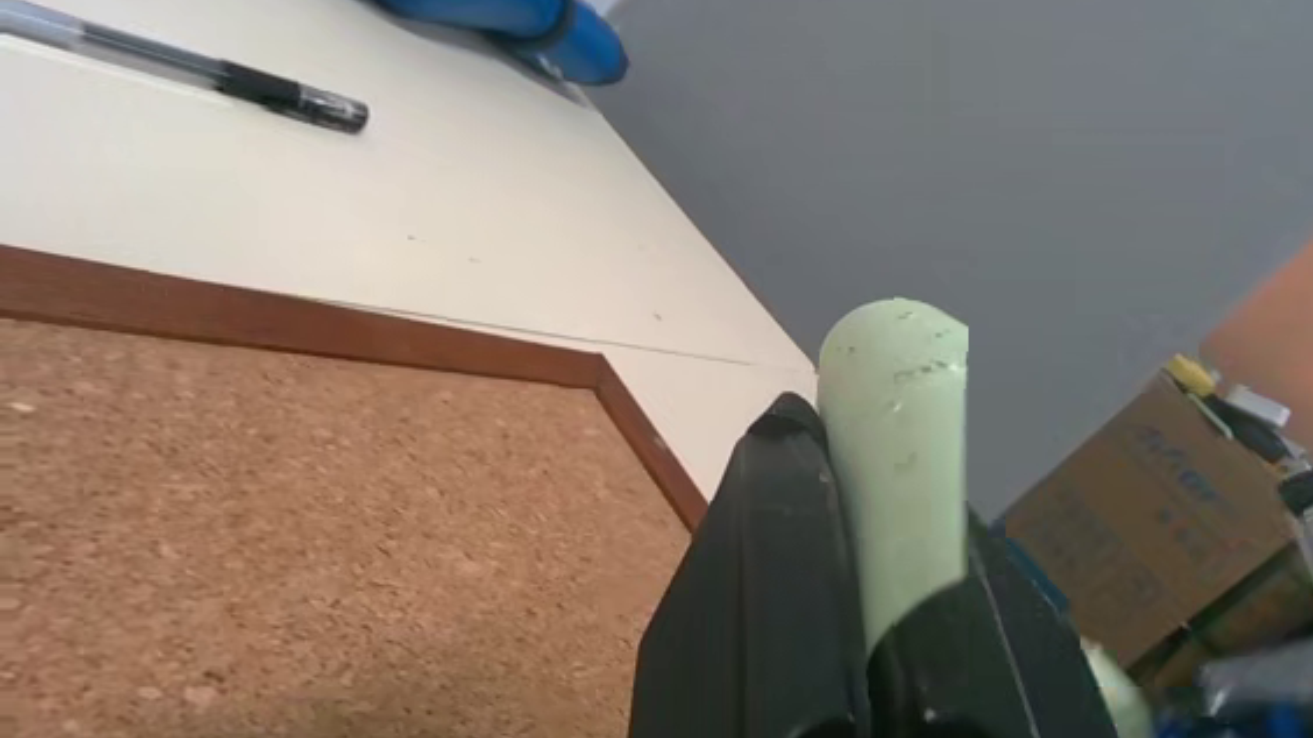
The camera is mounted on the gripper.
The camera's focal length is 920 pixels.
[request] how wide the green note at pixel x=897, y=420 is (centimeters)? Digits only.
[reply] 1.0
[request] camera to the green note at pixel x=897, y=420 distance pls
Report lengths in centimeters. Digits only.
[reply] 7.6
